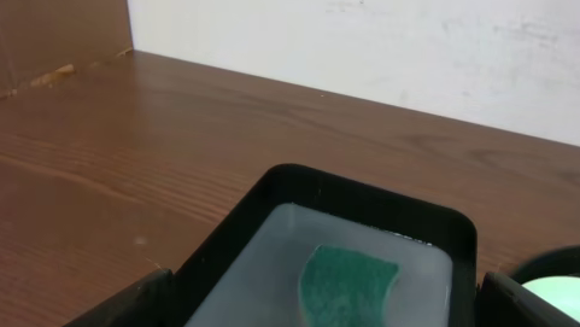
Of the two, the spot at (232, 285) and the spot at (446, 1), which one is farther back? spot at (446, 1)
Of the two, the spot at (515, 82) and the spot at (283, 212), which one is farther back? spot at (515, 82)
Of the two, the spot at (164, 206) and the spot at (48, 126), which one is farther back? spot at (48, 126)
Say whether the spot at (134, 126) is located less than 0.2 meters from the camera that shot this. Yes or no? no
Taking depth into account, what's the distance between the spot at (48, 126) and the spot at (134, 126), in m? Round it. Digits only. 0.10
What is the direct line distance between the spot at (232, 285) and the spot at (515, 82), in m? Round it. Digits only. 0.46
